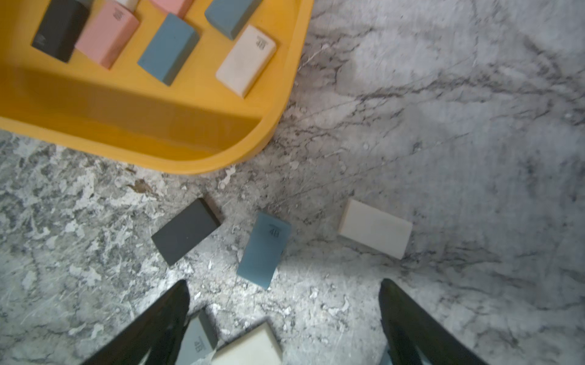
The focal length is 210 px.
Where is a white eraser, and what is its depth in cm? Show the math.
Location: (250, 53)
Edges: (228, 88), (264, 34)
Apparent span = √((264 - 228)² + (88 - 34)²) = 65 px
Physical span ≈ 4.5 cm
Distance from the camera = focal length × physical span / apparent span = 210 × 4.5 / 65 = 14.5 cm
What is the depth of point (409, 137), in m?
0.156
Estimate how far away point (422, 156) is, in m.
0.154
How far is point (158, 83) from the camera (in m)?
0.167
